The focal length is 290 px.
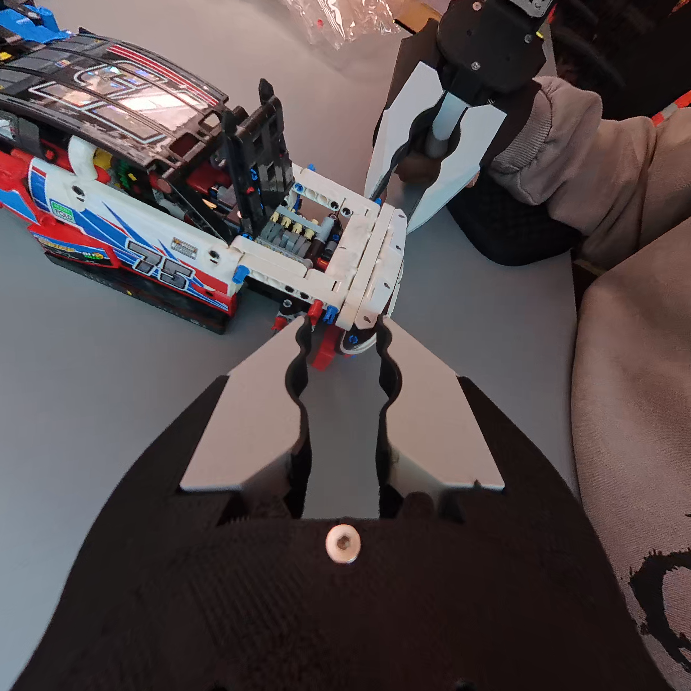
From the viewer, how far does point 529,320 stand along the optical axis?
0.917 feet

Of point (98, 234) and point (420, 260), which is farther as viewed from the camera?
point (420, 260)

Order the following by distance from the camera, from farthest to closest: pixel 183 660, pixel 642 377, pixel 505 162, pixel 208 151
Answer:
pixel 505 162, pixel 642 377, pixel 208 151, pixel 183 660

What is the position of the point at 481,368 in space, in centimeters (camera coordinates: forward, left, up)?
(23.4, -10.9, -1.8)

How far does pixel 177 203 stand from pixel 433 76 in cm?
18.6

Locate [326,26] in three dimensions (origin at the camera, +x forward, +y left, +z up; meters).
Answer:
(0.326, 0.021, 0.359)

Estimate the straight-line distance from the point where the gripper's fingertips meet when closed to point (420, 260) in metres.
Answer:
0.142

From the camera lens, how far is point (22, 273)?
152 mm

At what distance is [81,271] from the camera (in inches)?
6.23

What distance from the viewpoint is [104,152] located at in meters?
0.129

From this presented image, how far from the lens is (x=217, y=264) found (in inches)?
5.68

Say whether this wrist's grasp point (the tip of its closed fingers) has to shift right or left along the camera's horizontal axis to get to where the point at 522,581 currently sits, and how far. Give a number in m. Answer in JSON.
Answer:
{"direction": "right", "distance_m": 0.028}

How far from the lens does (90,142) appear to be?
119 millimetres

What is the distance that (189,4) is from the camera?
0.297 meters

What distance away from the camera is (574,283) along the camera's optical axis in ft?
1.134

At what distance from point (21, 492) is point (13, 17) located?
0.241m

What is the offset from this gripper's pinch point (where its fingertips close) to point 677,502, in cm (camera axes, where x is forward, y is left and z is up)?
(2.1, -20.0, -10.9)

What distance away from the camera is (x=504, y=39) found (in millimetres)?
192

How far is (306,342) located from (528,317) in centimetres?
24.9

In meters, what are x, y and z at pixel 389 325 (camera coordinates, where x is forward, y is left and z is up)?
(0.122, -0.018, 0.009)

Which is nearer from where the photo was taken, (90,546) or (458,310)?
(90,546)

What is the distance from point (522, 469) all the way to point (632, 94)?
54.60 inches

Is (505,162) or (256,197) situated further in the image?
(505,162)

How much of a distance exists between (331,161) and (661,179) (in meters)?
0.332

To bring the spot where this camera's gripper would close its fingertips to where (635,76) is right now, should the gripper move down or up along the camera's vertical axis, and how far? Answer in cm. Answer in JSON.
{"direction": "up", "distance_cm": 81.0}

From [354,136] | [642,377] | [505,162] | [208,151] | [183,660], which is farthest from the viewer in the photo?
[354,136]

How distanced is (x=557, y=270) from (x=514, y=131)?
19.7 centimetres
